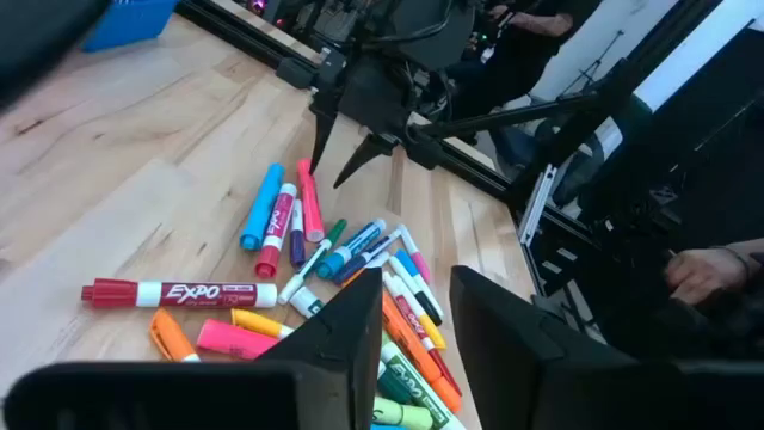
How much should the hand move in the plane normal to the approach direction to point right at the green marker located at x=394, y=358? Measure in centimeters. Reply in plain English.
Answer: Aligning the claw with the green marker located at x=394, y=358 in the tool frame takes 0.2cm left and 16.3cm down.
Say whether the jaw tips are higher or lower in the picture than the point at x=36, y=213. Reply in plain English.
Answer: In the picture, the jaw tips appear lower than the point at x=36, y=213.
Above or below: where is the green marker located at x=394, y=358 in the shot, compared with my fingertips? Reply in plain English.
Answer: In the shot, the green marker located at x=394, y=358 is below the fingertips.
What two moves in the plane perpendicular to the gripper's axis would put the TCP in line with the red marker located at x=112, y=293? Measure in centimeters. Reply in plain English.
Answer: The sideways and vertical offset from the gripper's axis to the red marker located at x=112, y=293 is 18.0cm left and 7.0cm down.
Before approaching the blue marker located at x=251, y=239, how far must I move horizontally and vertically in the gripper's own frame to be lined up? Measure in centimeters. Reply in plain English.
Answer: Aligning the claw with the blue marker located at x=251, y=239 in the gripper's own frame takes 12.3cm left and 7.2cm down.
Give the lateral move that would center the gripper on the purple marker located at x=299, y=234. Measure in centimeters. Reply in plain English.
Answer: To be in line with the purple marker located at x=299, y=234, the fingertips should slide 9.1cm left.
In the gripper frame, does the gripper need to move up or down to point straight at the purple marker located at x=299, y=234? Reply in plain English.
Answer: To aim directly at the purple marker located at x=299, y=234, the end effector must shift, in its own frame, down.
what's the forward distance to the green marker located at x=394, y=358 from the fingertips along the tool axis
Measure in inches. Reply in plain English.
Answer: Only counting the approach direction, the green marker located at x=394, y=358 is forward of the fingertip plane by 6.5in.
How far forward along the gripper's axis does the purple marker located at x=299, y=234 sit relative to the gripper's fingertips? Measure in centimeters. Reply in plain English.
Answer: The approach-axis offset between the TCP and the purple marker located at x=299, y=234 is 23.8cm.
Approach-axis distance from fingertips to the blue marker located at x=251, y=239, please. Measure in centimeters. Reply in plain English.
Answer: The forward distance from the fingertips along the approach axis to the blue marker located at x=251, y=239 is 20.1cm.
